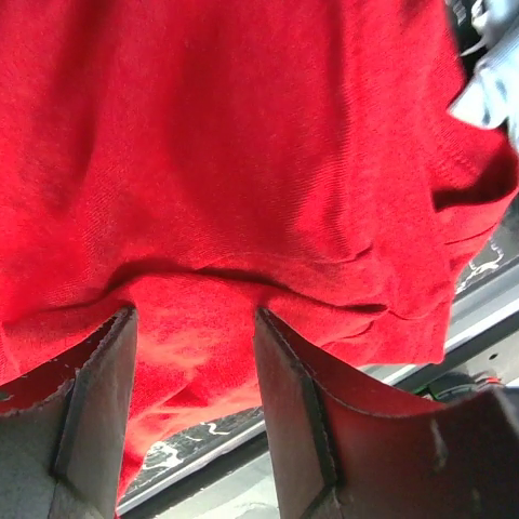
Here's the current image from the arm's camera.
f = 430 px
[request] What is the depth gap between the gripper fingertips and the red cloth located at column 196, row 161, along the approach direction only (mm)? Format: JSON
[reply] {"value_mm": 18}
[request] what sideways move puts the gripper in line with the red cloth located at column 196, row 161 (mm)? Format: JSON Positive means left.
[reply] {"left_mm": -1}
